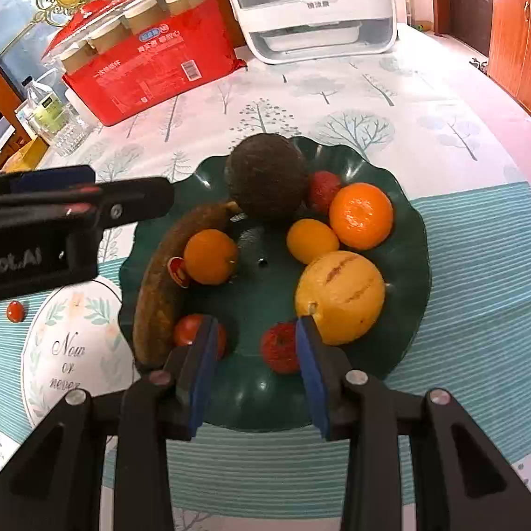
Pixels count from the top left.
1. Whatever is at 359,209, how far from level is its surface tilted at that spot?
18°
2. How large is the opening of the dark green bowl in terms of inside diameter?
0.219 m
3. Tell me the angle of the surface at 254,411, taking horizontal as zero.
36°
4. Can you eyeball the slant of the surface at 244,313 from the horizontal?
1°
